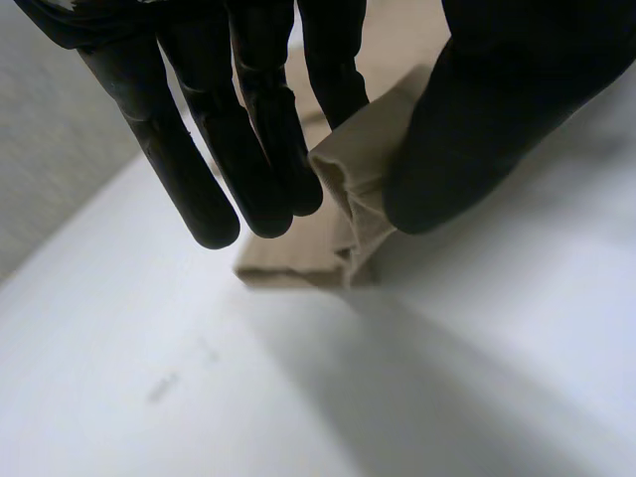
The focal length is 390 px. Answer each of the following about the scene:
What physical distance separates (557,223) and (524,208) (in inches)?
0.86

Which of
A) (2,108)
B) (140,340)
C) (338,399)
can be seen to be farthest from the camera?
(2,108)

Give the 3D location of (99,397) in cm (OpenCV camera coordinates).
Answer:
(-18.8, 13.4, 33.3)

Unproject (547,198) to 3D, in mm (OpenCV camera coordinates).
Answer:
(135, -26, 229)

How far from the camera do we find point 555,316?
188 millimetres

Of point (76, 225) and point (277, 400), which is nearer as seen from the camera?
point (277, 400)

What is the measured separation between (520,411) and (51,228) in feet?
2.616

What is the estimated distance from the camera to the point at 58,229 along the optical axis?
2.347 ft

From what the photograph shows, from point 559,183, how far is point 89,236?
64.3cm

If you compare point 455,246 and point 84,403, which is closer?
point 455,246

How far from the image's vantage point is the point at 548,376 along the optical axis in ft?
0.570

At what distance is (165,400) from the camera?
0.288 meters

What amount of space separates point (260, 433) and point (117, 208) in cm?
53.0

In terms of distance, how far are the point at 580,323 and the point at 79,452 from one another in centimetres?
35.5

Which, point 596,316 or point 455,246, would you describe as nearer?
point 596,316

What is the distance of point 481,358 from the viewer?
0.633 ft

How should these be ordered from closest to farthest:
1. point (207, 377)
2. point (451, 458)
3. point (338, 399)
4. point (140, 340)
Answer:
1. point (451, 458)
2. point (338, 399)
3. point (207, 377)
4. point (140, 340)

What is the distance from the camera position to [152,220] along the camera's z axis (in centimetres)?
52.4

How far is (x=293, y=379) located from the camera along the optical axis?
0.799 feet

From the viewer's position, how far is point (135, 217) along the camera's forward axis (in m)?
0.566

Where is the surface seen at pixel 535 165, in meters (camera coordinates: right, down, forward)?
(0.138, -0.049, 0.247)

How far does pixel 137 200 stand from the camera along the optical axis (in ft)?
1.997

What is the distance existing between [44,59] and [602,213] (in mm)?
784
